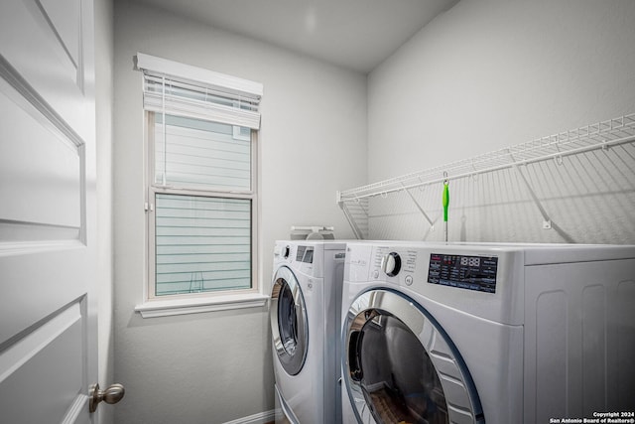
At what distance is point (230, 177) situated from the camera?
2.14 meters

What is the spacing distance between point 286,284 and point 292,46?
170 cm

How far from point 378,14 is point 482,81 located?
2.55 ft

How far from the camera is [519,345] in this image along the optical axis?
0.66 m

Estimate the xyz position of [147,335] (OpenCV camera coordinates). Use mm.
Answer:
(-989, 715, 1750)

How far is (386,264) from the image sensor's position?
3.23ft

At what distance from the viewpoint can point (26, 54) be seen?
396mm

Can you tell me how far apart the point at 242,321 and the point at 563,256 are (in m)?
1.79

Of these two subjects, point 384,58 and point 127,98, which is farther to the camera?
point 384,58

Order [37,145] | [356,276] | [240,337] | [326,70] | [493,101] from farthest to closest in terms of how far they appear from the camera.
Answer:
[326,70], [240,337], [493,101], [356,276], [37,145]

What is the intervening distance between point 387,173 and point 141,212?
169cm

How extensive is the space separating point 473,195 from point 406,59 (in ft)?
3.72

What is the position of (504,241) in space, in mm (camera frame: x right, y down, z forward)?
(939, 150, 1512)

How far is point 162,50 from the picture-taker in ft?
6.08

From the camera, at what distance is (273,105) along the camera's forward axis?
2184 mm

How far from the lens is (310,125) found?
2.32m

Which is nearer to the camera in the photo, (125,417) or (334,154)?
(125,417)

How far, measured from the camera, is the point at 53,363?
1.55ft

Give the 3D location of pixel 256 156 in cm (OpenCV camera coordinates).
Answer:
(-45, -41, 221)

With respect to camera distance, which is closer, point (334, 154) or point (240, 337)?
point (240, 337)

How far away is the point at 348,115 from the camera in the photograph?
2.50m

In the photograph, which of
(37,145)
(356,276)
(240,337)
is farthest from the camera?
(240,337)

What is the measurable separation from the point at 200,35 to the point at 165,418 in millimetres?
2380
